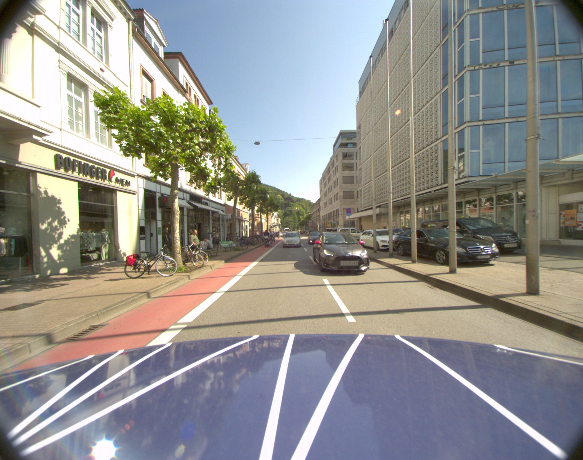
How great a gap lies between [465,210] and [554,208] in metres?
5.56

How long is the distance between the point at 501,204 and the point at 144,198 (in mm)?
24045

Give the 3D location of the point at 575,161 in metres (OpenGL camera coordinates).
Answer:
(12.73, 3.19, -9.22)

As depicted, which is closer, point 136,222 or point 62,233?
point 62,233

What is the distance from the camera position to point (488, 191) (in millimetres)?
15051

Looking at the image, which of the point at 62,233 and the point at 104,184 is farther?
the point at 104,184

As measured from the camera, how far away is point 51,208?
789 cm

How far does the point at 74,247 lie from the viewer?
8.70 m

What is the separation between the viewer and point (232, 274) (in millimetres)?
8265

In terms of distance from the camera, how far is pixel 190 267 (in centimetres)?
990

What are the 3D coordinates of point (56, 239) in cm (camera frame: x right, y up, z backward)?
(-925, -30, -801)

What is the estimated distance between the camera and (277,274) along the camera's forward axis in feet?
25.6

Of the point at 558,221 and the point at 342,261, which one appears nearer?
the point at 342,261

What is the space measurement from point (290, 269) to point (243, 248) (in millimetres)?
12687

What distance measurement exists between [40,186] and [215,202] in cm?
1732

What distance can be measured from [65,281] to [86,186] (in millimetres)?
4472

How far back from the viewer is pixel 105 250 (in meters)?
10.6

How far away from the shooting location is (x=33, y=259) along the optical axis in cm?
740

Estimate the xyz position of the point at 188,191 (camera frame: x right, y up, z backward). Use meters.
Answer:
(-9.52, 3.77, -18.68)

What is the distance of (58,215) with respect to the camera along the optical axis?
26.5ft

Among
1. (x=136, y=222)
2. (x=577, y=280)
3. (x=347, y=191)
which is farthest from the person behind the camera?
(x=347, y=191)

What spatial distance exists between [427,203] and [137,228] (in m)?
25.7

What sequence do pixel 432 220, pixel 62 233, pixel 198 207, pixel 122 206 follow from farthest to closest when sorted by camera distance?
pixel 432 220 → pixel 198 207 → pixel 122 206 → pixel 62 233
